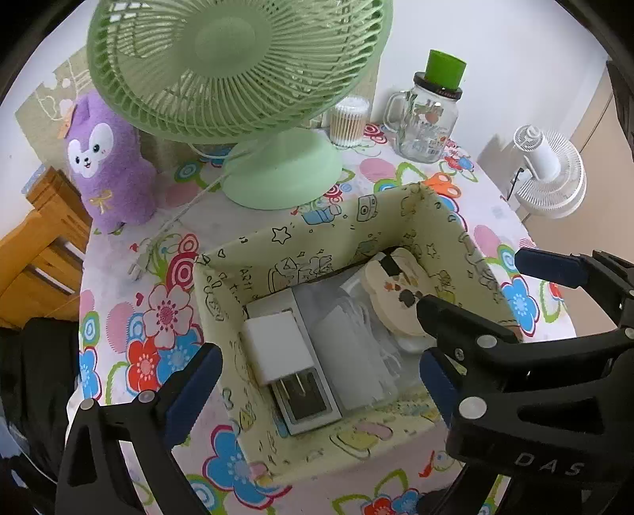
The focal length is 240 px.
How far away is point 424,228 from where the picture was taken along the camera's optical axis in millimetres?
197

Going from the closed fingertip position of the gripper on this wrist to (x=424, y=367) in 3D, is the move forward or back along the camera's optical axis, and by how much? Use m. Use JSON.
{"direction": "back", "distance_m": 0.036}

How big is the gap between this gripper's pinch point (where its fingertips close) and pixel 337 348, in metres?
0.056

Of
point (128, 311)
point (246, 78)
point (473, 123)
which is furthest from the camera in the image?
point (473, 123)

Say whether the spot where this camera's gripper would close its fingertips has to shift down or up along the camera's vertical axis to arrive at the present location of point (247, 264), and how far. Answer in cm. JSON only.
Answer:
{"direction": "up", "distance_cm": 4.3}

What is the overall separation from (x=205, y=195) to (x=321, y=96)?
222 mm

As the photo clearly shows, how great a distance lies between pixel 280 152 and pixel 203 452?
356 mm

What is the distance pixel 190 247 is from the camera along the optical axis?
26.3cm

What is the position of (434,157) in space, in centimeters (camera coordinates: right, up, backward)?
(18.3, 18.9, -32.2)

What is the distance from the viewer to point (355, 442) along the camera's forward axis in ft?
0.374

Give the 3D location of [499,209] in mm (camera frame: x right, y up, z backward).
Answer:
(294, 110, -307)

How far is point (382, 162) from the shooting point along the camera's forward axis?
33.1cm

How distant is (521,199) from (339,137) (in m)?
0.588

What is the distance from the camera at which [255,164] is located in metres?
0.289

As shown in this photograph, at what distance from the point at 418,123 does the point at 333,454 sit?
1.245ft

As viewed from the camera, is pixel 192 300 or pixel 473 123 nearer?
pixel 192 300

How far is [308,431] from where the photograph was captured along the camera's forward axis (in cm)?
16.6

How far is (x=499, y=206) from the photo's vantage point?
30.9cm

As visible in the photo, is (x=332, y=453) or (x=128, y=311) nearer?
(x=332, y=453)

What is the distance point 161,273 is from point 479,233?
1.364 ft

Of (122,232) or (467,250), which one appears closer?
(467,250)

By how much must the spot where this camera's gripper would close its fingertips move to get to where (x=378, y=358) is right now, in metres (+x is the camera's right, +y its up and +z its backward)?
(0.043, -0.024, -0.035)

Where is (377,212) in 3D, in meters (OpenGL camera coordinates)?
(0.044, 0.049, -0.176)

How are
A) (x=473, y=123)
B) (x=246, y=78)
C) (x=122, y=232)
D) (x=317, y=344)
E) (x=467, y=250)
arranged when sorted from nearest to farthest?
1. (x=246, y=78)
2. (x=467, y=250)
3. (x=317, y=344)
4. (x=122, y=232)
5. (x=473, y=123)

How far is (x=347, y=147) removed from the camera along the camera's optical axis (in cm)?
34.5

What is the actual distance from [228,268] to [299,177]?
0.580 feet

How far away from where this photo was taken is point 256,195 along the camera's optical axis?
284mm
